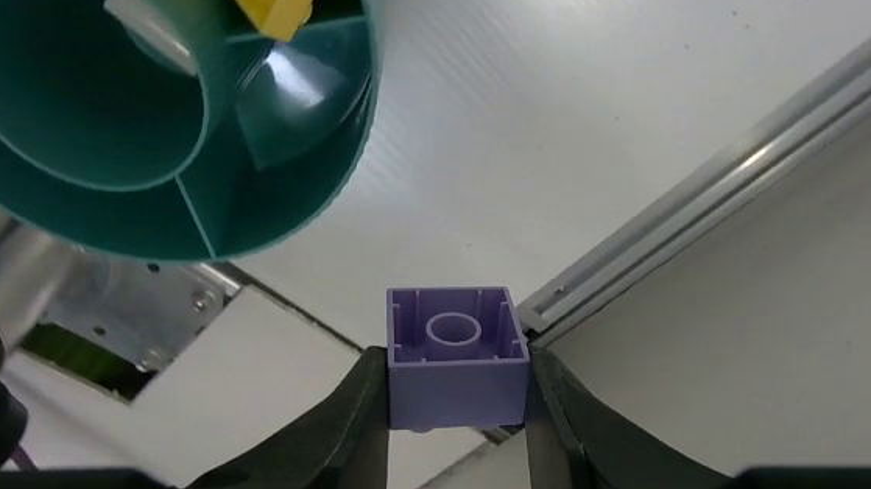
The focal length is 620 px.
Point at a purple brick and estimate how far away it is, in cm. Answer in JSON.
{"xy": [457, 352], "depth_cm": 13.9}
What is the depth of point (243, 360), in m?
0.370
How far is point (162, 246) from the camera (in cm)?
22.1
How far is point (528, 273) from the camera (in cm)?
35.2
